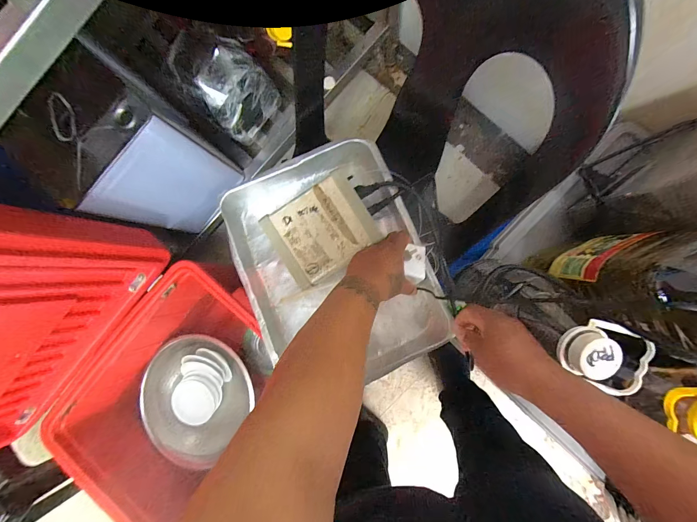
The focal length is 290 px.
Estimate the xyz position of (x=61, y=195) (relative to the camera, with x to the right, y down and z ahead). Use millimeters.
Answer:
(-477, -110, 488)

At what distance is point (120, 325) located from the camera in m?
0.69

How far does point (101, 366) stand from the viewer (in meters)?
0.71

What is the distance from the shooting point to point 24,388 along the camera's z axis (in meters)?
0.61

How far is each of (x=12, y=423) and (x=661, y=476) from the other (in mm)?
1049

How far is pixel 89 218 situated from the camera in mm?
556

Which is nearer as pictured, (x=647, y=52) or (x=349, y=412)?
(x=349, y=412)

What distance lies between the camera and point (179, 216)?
753 mm

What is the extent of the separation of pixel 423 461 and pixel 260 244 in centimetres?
81.9

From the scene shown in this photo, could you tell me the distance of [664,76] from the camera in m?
0.46

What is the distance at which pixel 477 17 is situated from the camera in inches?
17.25

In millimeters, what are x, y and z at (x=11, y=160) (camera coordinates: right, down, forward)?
(-461, -138, 403)

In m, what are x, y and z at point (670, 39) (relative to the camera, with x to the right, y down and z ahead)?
(0.471, -0.323, 0.429)

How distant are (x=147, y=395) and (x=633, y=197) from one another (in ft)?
3.96

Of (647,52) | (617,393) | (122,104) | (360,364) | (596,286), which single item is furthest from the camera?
(122,104)

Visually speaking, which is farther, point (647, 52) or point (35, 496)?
point (35, 496)

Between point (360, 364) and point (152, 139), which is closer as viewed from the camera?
point (360, 364)

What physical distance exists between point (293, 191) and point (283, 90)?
39.2 centimetres

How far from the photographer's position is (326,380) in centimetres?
25.9

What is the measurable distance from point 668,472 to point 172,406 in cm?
106.8

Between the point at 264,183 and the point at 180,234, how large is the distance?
36.9cm

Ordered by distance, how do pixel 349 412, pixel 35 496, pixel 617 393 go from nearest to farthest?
pixel 349 412, pixel 617 393, pixel 35 496

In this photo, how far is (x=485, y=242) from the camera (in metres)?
0.59
